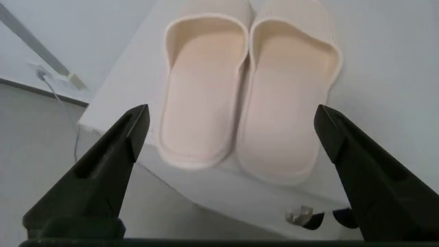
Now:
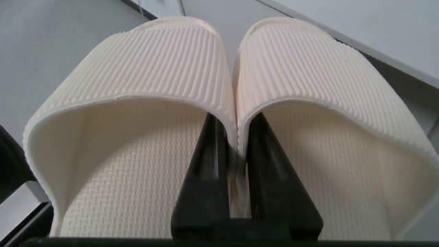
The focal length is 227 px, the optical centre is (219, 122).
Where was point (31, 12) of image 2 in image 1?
out of view
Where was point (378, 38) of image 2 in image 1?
out of view
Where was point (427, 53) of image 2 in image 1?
out of view
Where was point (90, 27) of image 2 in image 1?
out of view
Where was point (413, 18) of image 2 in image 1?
out of view
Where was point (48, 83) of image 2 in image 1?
out of view
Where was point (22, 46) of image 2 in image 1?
out of view
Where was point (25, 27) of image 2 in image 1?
out of view
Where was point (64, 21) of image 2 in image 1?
out of view
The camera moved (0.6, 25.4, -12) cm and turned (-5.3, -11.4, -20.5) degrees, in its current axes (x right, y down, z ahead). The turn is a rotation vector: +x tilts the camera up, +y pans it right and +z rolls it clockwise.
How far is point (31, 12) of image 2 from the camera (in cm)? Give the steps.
In image 1: out of view, so can't triangulate
Depth by eye ≈ 168.1 cm
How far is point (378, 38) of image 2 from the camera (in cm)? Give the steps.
In image 1: out of view, so can't triangulate
Depth by eye ≈ 29.3 cm
